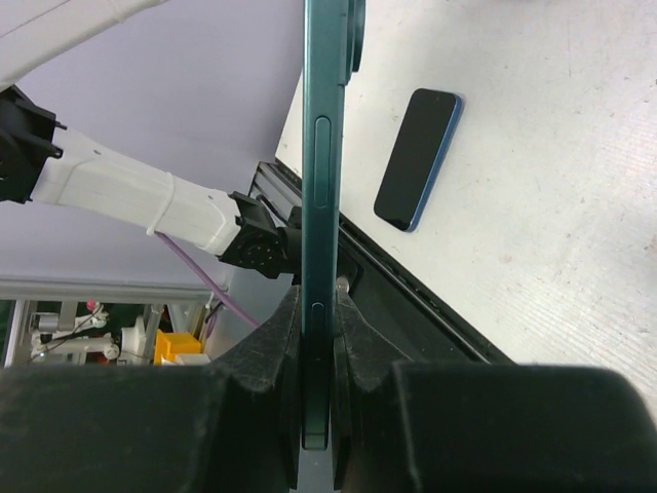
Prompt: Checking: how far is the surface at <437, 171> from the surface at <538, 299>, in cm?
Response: 16.0 cm

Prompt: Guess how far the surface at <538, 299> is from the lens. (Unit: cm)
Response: 30.9 cm

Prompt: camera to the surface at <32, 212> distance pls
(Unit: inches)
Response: 25.5 in

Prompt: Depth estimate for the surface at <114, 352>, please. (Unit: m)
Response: 1.334 m

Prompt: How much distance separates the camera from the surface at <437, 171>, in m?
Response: 0.407 m

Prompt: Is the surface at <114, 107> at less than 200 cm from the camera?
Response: yes

